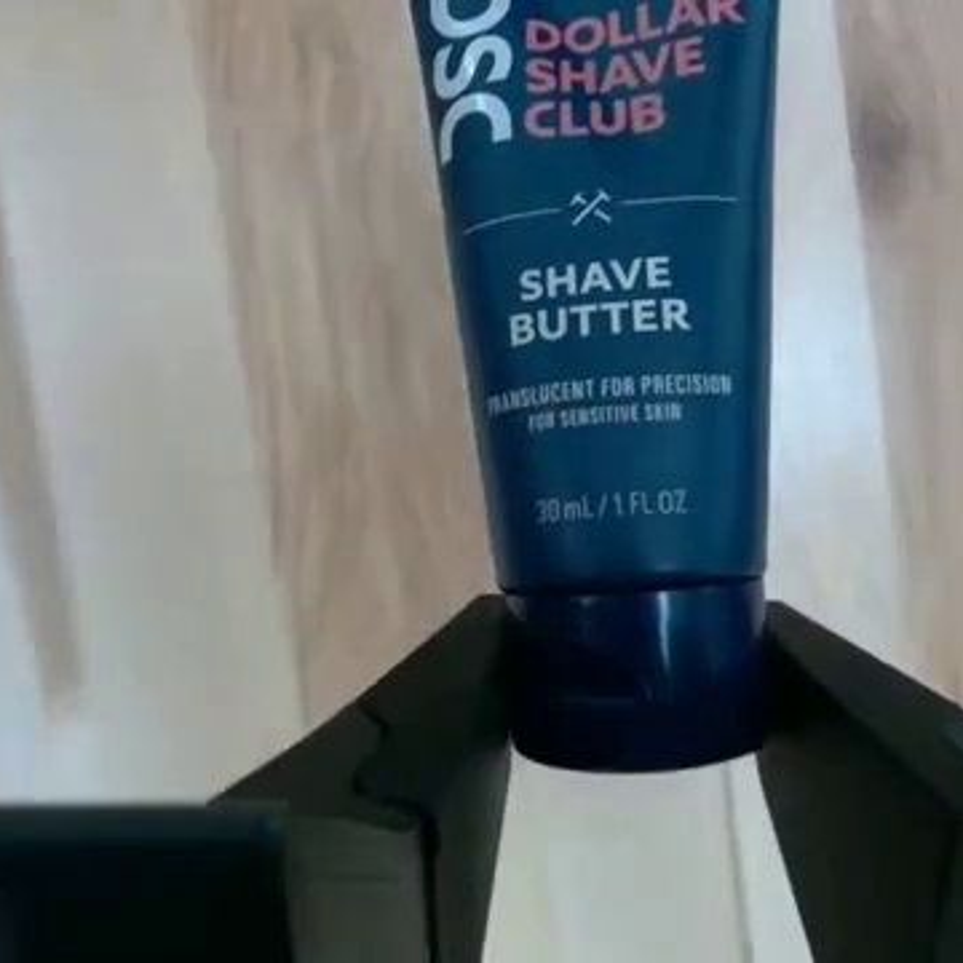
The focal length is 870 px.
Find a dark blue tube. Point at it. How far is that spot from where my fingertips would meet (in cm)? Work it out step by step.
Where the fingertips would meet: pixel (634, 632), depth ~ 10.9 cm
Dark blue tube: pixel (597, 94), depth ~ 8.0 cm
Ahead = object depth - fingertip depth = 8.0 - 10.9 = -2.9 cm
Right of the fingertips ~ -0.6 cm
Down from the fingertips ~ -5.4 cm
Distance = sqrt(ahead**2 + right**2 + down**2) = sqrt((-2.9)**2 + (-0.6)**2 + (-5.4)**2) = 6.2 cm
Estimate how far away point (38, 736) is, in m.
0.187
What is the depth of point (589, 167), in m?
0.080
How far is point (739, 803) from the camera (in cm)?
19.5
